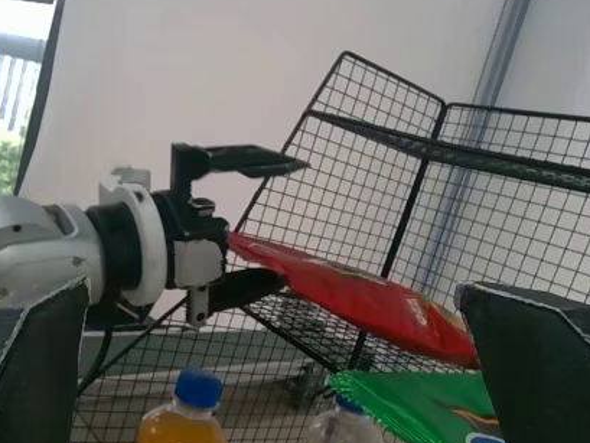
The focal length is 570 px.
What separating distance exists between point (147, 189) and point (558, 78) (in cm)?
73.1

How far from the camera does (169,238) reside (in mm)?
293

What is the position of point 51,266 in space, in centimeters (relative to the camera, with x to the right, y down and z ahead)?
(-11.2, 2.1, 25.2)

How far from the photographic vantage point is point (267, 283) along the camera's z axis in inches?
13.81

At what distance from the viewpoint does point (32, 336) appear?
2.84 inches

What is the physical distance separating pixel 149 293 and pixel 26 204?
75 mm

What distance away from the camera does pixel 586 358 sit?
7.5 centimetres

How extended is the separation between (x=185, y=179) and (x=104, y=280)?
0.228ft

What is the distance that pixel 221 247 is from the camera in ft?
1.018

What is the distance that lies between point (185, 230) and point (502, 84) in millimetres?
769

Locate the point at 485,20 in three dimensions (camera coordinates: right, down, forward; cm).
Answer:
(29.2, -31.1, 93.2)

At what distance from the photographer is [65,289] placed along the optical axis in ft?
0.296

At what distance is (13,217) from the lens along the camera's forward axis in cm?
25.1

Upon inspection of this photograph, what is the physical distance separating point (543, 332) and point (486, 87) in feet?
3.026

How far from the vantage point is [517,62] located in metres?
0.915

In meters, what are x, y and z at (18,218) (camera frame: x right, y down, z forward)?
(-0.128, -0.001, 0.252)

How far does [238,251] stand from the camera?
1.082 ft
